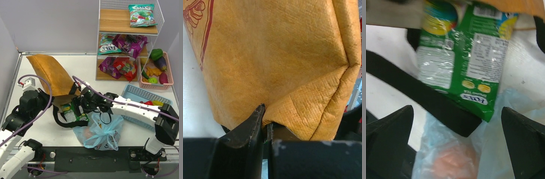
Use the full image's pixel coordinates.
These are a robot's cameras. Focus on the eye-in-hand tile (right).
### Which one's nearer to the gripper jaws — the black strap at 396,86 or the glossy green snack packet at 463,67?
the glossy green snack packet

